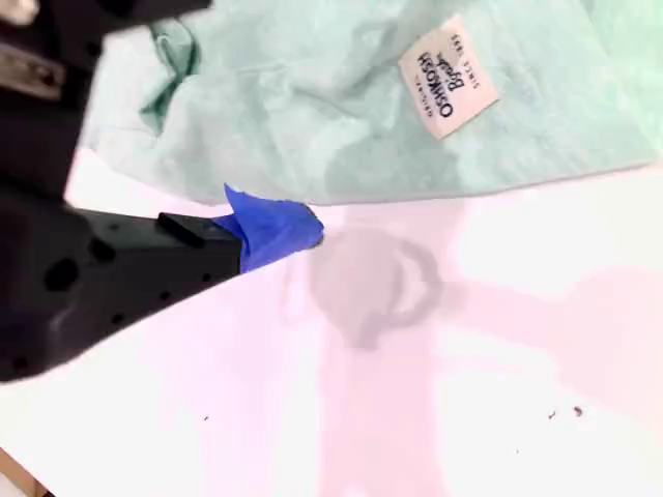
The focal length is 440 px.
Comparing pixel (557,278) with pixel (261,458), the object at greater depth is pixel (261,458).
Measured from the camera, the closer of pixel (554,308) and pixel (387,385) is pixel (554,308).
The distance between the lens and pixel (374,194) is 147 mm.
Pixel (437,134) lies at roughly 133 mm from the camera.
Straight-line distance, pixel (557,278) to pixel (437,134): 56 mm.
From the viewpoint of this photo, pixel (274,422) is 196 mm away.
